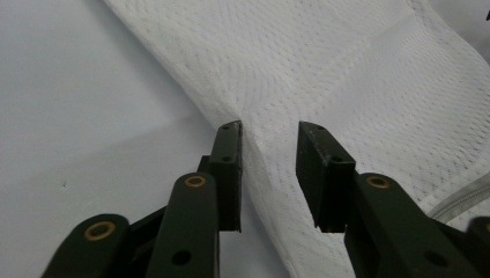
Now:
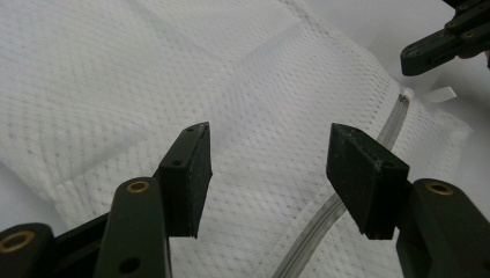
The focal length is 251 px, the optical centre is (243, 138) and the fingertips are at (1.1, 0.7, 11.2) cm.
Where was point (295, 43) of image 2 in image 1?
[411, 34]
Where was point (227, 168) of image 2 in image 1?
[355, 143]
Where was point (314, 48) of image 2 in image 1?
[428, 43]
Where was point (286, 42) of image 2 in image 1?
[403, 31]
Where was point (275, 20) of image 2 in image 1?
[394, 6]
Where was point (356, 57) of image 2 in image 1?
[474, 62]
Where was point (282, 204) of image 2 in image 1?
[409, 183]
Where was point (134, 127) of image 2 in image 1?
[275, 85]
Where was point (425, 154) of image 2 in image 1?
out of view
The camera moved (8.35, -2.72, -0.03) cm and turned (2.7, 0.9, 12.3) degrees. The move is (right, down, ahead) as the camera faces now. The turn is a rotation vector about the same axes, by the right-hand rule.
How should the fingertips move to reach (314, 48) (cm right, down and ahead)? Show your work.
Same point in image 1: (428, 43)
Lens distortion: small
With the camera's turn undone = (428, 43) rotated by (-2.7, -0.9, -12.3) degrees = (396, 22)
Shift in x = 396 - 314 = 82 px
Pixels from centre = 396 - 243 = 153 px
Depth = (focal length · move right - pixels from centre · move ahead) / shift = (251 · 8.35 - 153 · (-0.03)) / 82 = (2095.85 - (-4.59)) / 82 = 2100.44 / 82 = 25.6 cm
Right of the camera = (x - centre x) · depth / focal length = (314 - 243) · 25.6 / 251 = 7.2 cm
Down from the camera = (y - centre y) · depth / focal length = (48 - 138) · 25.6 / 251 = -9.2 cm
Offset = (right, down, depth) - fingertips = (7.2, -9.2, 25.6) - (1.1, 0.7, 11.2) = (6.1, -9.9, 14.4) cm
Would closing now pinch that exact spot? no
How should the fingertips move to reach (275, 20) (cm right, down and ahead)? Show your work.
Same point in image 1: (394, 6)
Lens distortion: small
With the camera's turn undone = (394, 6) rotated by (-2.7, -0.9, -12.3) degrees = (356, -6)
Shift in x = 356 - 275 = 81 px
Pixels from centre = 356 - 243 = 113 px
Depth = (focal length · move right - pixels from centre · move ahead) / shift = (251 · 8.35 - 113 · (-0.03)) / 81 = (2095.85 - (-3.39)) / 81 = 2099.24 / 81 = 25.9 cm
Right of the camera = (x - centre x) · depth / focal length = (275 - 243) · 25.9 / 251 = 3.3 cm
Down from the camera = (y - centre y) · depth / focal length = (20 - 138) · 25.9 / 251 = -12.2 cm
Offset = (right, down, depth) - fingertips = (3.3, -12.2, 25.9) - (1.1, 0.7, 11.2) = (2.2, -12.9, 14.7) cm
Would closing now pinch that exact spot? no
